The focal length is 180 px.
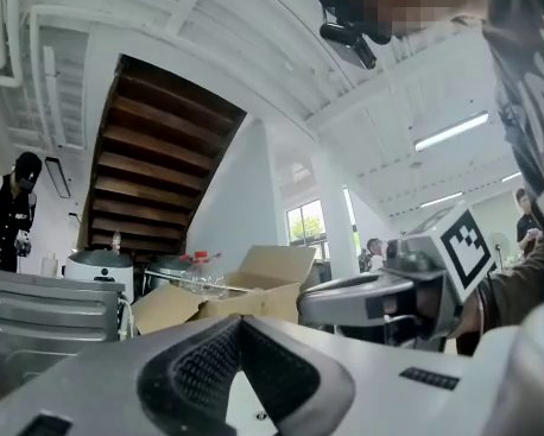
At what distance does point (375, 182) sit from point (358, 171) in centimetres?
41.7

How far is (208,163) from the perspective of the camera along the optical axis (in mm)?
1931

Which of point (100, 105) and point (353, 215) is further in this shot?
point (353, 215)

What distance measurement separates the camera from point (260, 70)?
1434 millimetres

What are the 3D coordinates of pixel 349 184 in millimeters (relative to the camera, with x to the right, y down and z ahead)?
(1400, -599, 3176)

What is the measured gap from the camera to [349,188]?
3327 millimetres

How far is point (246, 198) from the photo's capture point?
5.520ft

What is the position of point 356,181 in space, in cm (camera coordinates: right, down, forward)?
(168.6, -73.1, 347.5)

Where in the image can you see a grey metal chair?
(48, 326)

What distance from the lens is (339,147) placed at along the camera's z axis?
2669mm

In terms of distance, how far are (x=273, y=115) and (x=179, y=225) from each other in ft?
6.04

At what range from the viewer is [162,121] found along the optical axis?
1.37 metres

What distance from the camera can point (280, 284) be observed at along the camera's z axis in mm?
1056

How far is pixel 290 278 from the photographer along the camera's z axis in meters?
1.06

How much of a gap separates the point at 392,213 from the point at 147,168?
6763 mm

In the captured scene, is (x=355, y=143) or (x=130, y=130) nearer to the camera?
(x=130, y=130)

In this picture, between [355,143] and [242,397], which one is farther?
[355,143]

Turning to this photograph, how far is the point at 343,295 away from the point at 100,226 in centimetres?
248.4
